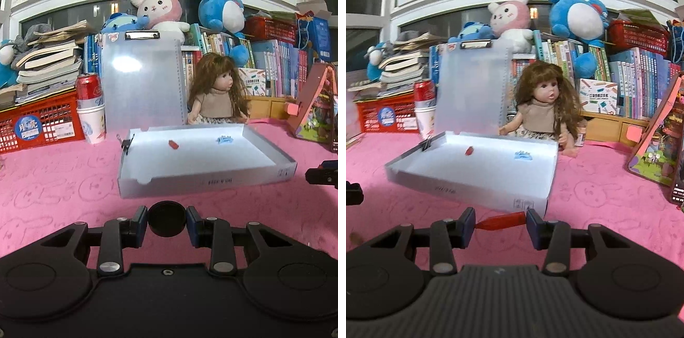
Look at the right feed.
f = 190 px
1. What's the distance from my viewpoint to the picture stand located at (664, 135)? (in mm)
The depth is 320 millimeters.
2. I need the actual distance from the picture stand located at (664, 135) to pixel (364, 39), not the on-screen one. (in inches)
It comes to 46.0 inches.
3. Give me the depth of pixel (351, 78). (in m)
The depth is 0.537 meters.
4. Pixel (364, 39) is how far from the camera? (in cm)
Estimated at 53.8 centimeters.
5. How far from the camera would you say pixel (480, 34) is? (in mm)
Looks like 505 millimeters.
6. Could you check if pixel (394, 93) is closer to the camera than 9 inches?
no
